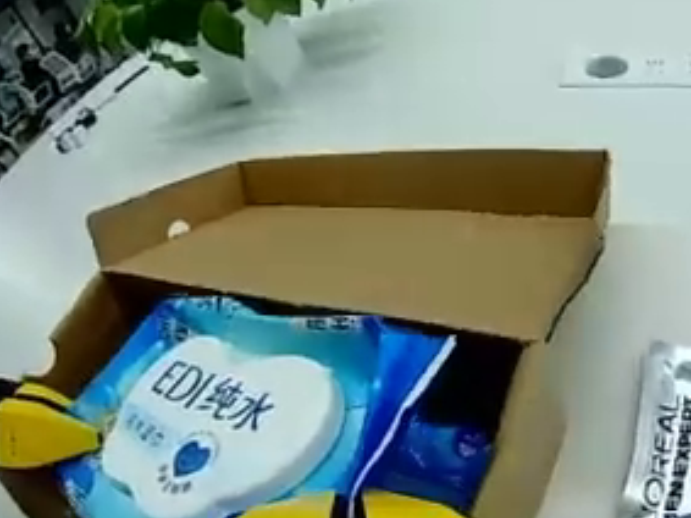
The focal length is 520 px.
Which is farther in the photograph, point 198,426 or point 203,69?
point 203,69

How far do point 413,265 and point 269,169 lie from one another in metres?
0.204

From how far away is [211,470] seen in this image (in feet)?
0.456

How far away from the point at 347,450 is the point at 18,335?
57.0 centimetres

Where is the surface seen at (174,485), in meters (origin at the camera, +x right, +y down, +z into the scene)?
(-0.053, 0.069, 0.141)

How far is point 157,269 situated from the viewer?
0.990 ft

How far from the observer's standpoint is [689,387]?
0.640 ft

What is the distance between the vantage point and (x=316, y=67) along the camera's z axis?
669mm

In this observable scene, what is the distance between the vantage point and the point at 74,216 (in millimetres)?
716

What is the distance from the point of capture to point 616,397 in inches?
8.41

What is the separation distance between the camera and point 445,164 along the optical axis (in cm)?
31.6

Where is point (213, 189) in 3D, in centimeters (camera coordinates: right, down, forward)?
(-10.7, -5.7, 40.8)

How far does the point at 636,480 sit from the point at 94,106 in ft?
4.854

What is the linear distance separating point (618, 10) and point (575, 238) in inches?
15.08

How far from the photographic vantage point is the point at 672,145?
302 millimetres

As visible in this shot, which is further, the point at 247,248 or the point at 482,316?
the point at 247,248

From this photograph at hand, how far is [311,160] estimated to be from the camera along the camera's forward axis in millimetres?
379

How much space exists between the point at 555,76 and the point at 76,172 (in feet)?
2.781

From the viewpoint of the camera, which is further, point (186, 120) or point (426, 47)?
point (186, 120)

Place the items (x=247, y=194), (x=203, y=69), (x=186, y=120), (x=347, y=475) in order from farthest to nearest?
1. (x=186, y=120)
2. (x=203, y=69)
3. (x=247, y=194)
4. (x=347, y=475)

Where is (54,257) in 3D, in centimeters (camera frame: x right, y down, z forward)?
(-40.8, -0.3, 64.1)

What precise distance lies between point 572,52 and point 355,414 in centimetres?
44.0

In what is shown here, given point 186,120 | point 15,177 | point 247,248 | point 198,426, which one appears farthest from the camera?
point 15,177
